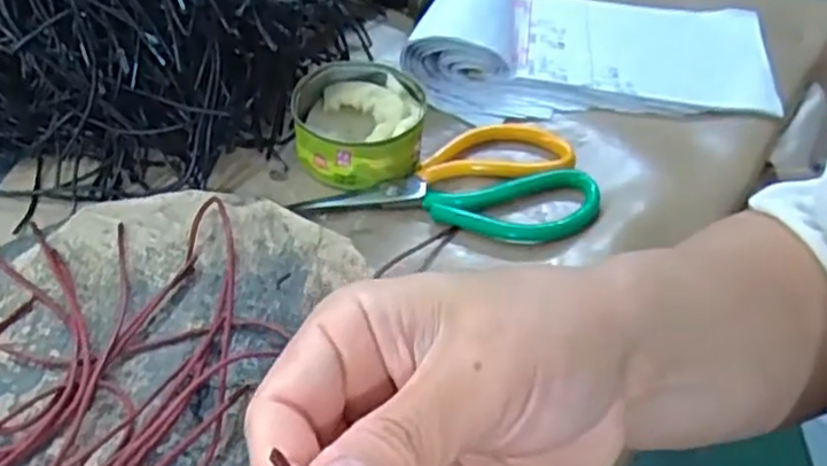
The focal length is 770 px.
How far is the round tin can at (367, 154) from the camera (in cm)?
49.9
